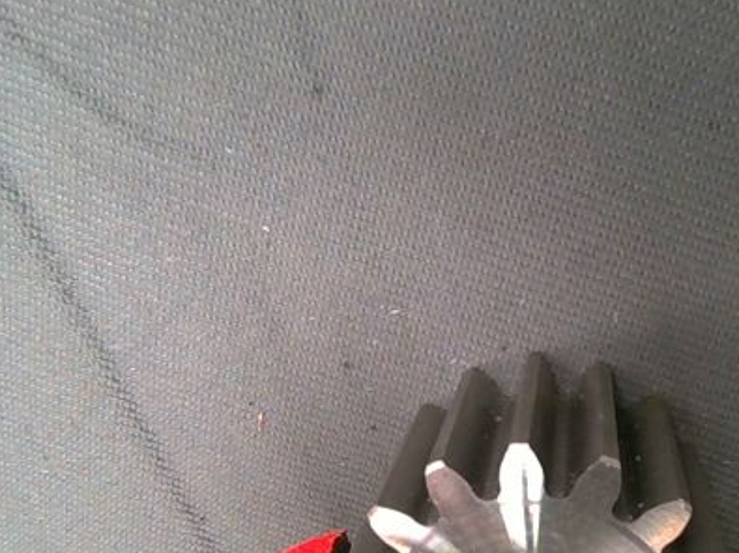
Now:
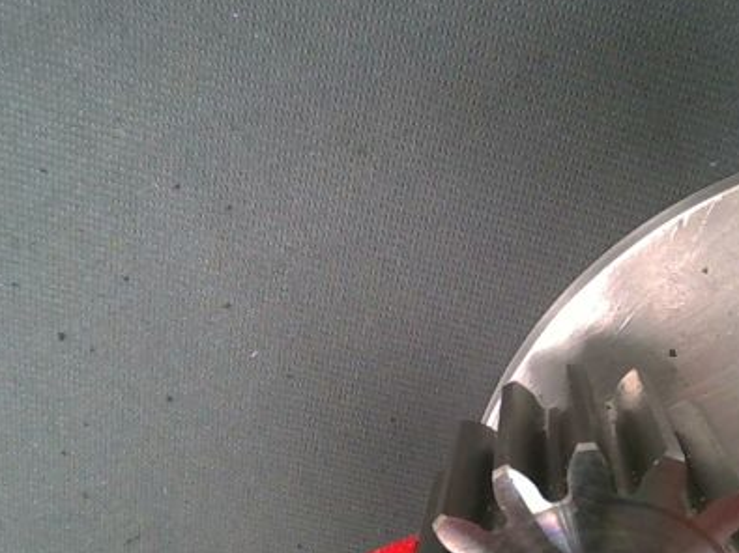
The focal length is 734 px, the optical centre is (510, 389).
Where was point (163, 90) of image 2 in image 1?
out of view
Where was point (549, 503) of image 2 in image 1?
moved
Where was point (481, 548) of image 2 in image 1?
moved
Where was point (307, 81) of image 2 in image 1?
out of view
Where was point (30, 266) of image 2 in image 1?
out of view
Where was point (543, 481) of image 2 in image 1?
on the gripper
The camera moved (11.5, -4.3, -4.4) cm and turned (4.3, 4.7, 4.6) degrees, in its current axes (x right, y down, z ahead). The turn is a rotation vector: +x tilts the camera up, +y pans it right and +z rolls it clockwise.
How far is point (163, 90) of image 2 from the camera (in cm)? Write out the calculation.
Same point in image 1: out of view, so can't triangulate
Estimated depth: about 10.8 cm
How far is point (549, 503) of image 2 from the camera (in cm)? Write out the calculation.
Same point in image 1: it moved, so can't triangulate
Estimated depth: about 7.4 cm
